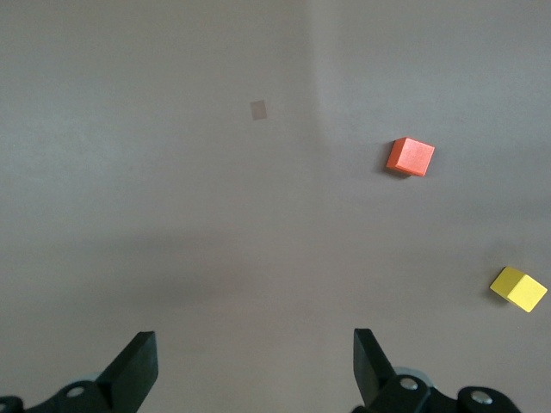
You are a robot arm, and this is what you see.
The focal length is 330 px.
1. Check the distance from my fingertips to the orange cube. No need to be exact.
Approximately 17 inches.
